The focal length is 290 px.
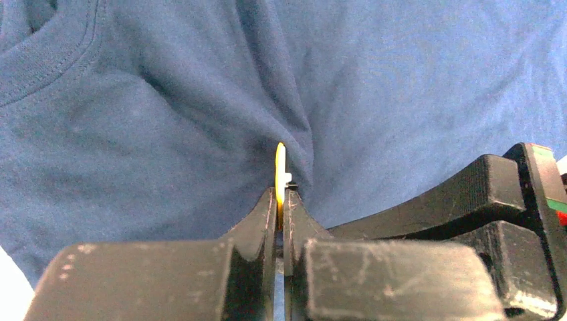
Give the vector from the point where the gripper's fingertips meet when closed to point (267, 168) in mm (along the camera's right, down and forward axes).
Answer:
(-6, -14, 23)

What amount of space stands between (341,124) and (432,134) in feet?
0.312

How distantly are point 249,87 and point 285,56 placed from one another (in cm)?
2.8

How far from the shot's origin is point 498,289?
0.100 ft

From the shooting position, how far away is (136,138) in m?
0.144

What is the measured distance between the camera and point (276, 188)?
125 mm

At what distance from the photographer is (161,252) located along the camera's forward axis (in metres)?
0.033

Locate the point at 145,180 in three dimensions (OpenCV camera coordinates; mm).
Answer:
(-71, 10, 149)

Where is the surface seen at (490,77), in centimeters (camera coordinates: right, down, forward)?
(18.9, -7.6, 26.0)

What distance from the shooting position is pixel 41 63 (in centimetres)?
12.3

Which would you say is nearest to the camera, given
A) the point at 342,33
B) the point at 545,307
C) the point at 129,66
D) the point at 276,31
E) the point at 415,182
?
the point at 545,307

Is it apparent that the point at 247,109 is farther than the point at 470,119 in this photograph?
No

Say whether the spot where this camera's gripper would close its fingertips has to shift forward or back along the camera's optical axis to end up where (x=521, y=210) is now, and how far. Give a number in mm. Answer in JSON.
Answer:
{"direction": "back", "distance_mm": 66}

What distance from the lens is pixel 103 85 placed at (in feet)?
0.442

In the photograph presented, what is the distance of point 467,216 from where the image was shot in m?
0.091

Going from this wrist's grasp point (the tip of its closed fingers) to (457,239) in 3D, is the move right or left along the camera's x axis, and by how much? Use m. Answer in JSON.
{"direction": "right", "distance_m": 0.059}

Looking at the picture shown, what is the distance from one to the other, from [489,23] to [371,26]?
13.3 centimetres

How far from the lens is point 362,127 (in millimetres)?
207

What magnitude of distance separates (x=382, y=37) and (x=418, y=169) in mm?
109

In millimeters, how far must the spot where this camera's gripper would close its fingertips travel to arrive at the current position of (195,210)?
50

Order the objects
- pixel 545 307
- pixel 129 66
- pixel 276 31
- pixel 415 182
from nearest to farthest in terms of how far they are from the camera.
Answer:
pixel 545 307
pixel 129 66
pixel 276 31
pixel 415 182

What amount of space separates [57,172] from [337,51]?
169 mm

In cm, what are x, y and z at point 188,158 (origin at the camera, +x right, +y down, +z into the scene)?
(-5.2, -0.1, 15.6)

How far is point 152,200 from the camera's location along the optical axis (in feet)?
0.504

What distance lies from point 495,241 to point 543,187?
0.089 feet

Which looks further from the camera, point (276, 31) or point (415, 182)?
point (415, 182)
